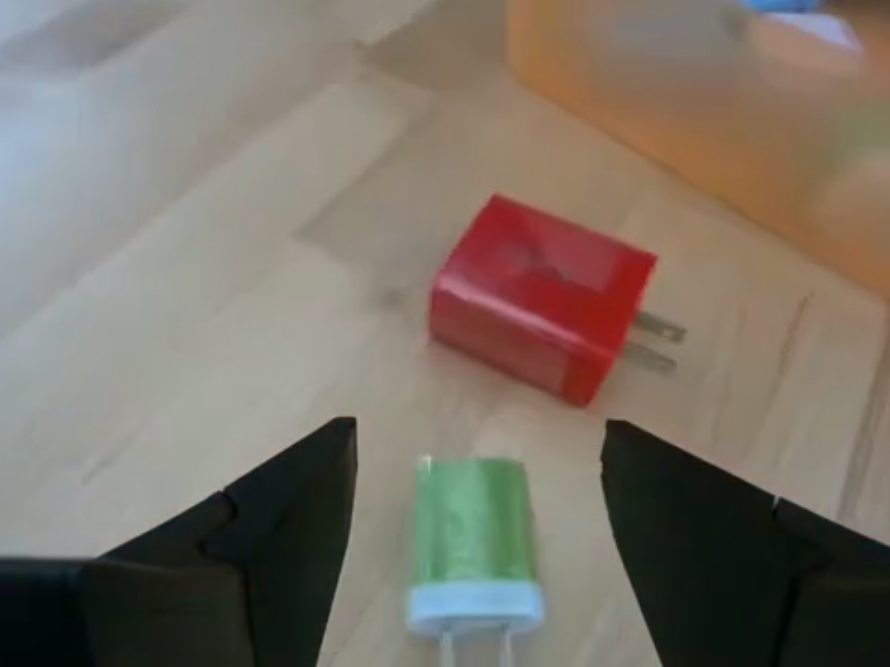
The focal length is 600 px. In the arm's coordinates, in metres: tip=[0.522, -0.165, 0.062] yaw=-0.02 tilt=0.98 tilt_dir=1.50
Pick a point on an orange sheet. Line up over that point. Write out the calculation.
Orange sheet: at (787, 128)
Going straight down, the gripper lands at: (457, 504)
Error right in the picture: about 0.111 m
Error up in the picture: about 0.123 m
Picture right, in the arm's axes = (cos(yaw), sin(yaw)) = (cos(-0.02), sin(-0.02)) = (1.000, -0.020)
Picture up, in the arm's axes = (-sin(yaw), cos(yaw)) = (0.020, 1.000)
Move = error right * picture right + error up * picture up = 0.111 * (1.000, -0.020) + 0.123 * (0.020, 1.000) = (0.113, 0.121) m
Goal = tip + move = (0.522, -0.165) + (0.113, 0.121) = (0.635, -0.044) m
Length of the move = sqrt(0.113^2 + 0.121^2) = 0.166 m
Already lined up (within 0.02 m)? 0.166 >= 0.02, so no
